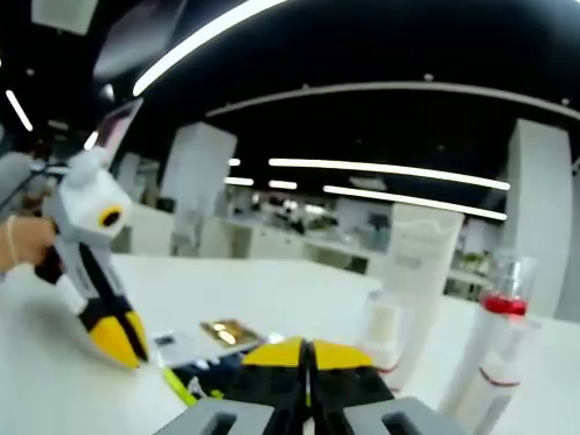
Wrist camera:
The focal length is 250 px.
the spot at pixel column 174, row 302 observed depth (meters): 0.34
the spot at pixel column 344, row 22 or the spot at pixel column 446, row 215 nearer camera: spot at pixel column 446, row 215
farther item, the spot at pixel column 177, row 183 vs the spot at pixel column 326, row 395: spot at pixel column 177, row 183
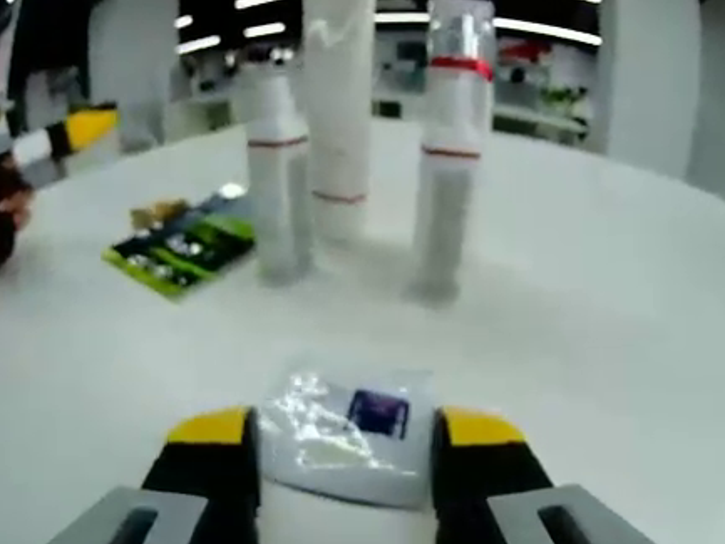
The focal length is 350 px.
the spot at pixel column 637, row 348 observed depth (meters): 0.16
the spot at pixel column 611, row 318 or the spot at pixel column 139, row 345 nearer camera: spot at pixel column 139, row 345
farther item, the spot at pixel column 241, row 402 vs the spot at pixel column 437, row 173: spot at pixel column 437, row 173
